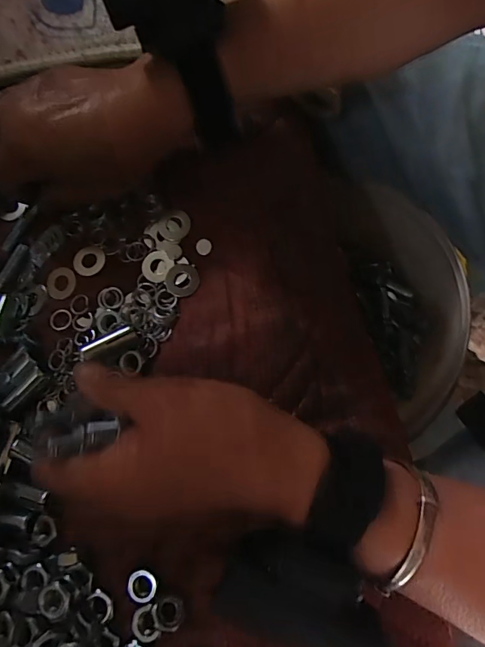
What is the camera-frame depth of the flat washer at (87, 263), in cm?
27.8
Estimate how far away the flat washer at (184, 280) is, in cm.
26.8
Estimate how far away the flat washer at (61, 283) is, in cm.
27.7
